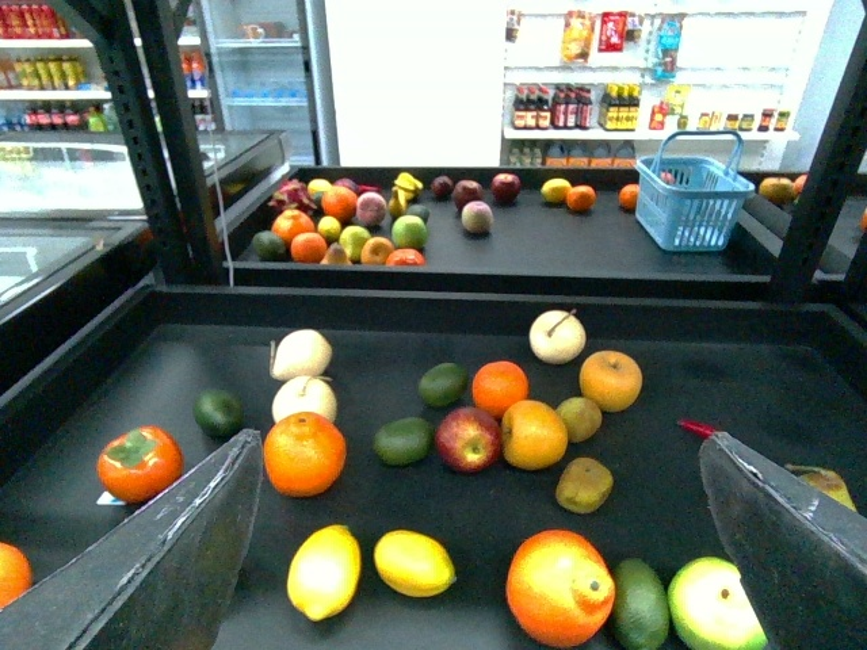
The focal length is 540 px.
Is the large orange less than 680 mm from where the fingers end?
Yep.
